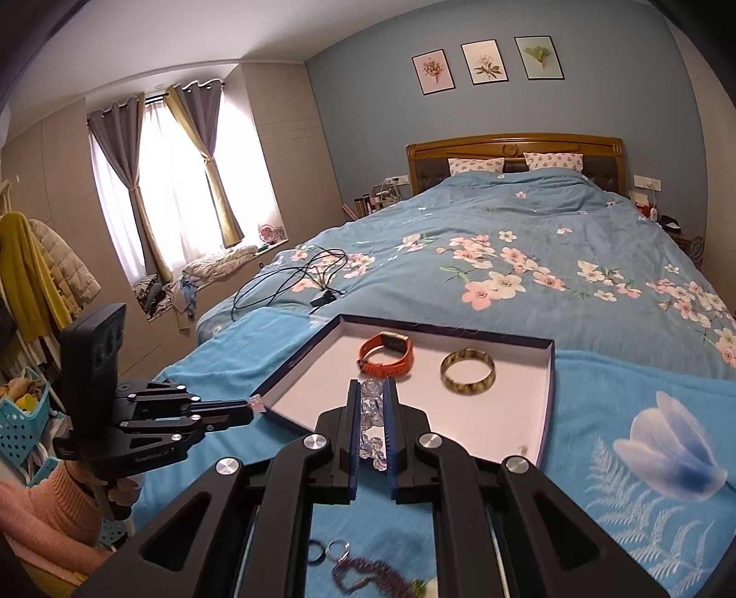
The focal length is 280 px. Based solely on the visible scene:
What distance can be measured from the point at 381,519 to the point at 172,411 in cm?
19.7

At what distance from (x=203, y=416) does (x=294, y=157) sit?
277.4cm

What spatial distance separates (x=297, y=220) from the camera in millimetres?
2540

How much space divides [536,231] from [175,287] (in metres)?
2.269

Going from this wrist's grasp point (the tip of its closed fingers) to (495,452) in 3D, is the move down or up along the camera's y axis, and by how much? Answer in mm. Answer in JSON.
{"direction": "down", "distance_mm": 80}

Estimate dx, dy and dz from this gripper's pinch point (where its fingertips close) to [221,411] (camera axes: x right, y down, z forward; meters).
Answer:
(-0.119, 0.037, 0.065)

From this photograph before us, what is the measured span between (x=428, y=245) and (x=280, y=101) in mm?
2480

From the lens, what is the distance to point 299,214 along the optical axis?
100.34 inches

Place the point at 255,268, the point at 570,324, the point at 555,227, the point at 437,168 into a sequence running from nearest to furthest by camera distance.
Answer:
the point at 570,324 < the point at 555,227 < the point at 437,168 < the point at 255,268

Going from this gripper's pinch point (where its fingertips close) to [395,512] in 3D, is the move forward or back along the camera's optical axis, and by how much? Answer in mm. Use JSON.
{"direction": "forward", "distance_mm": 56}

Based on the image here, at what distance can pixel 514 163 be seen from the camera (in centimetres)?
161.8

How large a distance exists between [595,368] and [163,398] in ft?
1.410

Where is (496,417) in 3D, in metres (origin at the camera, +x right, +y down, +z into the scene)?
(0.121, 0.095, 0.238)

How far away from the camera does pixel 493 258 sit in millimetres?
662

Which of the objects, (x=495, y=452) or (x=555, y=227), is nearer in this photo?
(x=495, y=452)

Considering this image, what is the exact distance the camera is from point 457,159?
1848 mm

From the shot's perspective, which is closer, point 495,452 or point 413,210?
point 495,452

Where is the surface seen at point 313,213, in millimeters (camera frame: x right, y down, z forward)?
(-569, -1057, 2664)

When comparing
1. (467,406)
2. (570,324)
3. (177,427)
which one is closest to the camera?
(177,427)

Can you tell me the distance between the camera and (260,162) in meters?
2.145

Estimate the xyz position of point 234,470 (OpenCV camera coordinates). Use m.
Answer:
(-0.037, 0.041, 0.062)

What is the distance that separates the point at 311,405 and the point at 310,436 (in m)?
0.247

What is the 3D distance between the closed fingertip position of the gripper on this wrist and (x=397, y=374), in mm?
194

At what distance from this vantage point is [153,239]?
1.739 meters

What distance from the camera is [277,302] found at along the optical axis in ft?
2.808

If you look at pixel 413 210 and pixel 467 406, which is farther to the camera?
pixel 413 210

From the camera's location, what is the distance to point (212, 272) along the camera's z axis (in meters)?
1.976
